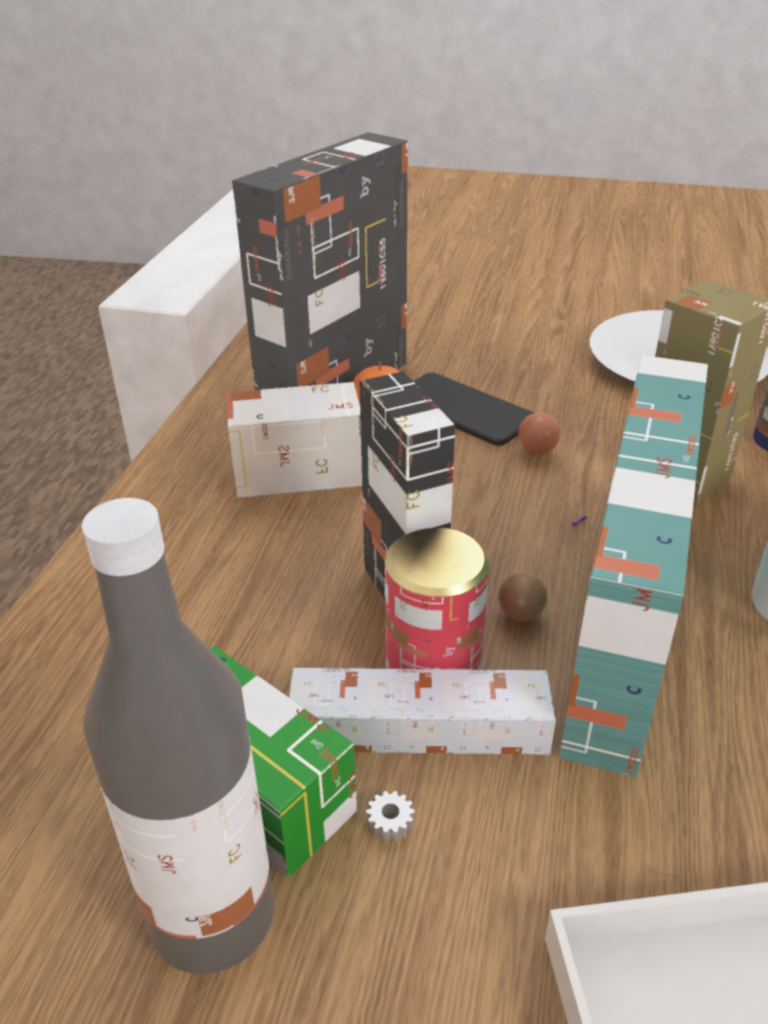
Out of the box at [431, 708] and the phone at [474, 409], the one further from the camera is the phone.
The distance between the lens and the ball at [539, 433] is 91.4cm.
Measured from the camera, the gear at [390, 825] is 58.5cm away.
